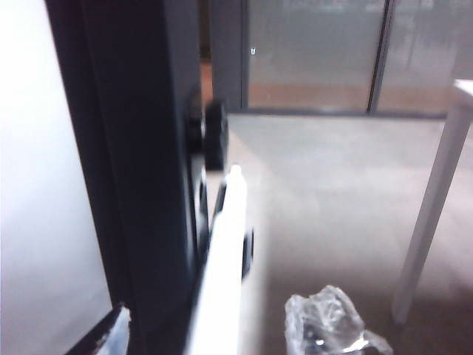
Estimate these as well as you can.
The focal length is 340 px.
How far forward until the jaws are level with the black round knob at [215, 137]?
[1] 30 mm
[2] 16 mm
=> [1] 30 mm
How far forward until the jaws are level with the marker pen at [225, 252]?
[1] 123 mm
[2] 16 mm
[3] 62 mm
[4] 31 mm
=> [4] 31 mm
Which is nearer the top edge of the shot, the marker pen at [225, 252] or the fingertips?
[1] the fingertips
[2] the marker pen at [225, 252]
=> [2] the marker pen at [225, 252]
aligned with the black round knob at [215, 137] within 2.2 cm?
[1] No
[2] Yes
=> [1] No
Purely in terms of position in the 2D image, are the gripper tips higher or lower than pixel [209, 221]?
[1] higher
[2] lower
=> [2] lower
